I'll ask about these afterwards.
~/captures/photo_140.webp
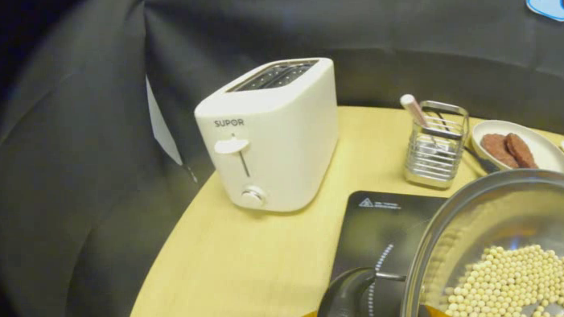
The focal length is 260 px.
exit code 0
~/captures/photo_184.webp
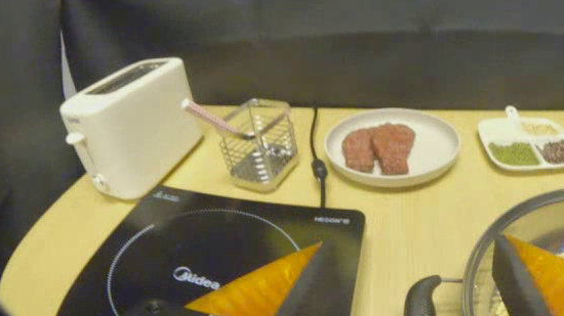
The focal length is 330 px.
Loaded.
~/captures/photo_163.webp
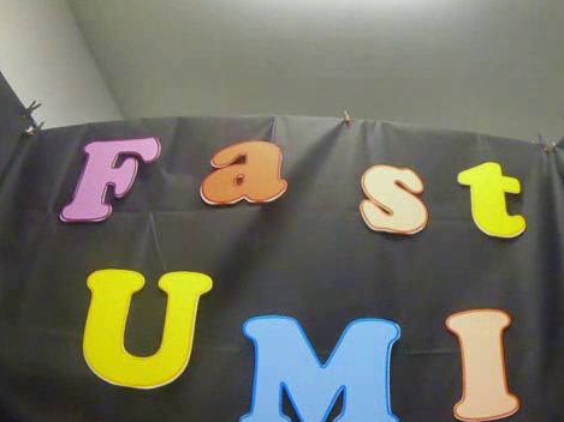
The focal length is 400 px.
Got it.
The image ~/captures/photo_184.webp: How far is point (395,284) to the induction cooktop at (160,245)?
approx. 24.8 cm
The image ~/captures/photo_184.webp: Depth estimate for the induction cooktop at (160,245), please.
approx. 33.7 cm
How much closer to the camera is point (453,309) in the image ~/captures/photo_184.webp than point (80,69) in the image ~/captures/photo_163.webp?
184.9 cm
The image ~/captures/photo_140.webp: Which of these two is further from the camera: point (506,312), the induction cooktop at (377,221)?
the induction cooktop at (377,221)
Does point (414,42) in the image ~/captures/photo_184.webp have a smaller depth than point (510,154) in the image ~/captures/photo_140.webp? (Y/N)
N
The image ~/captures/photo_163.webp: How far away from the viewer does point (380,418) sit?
approx. 67.0 cm
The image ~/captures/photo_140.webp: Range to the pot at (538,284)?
approx. 11.3 cm
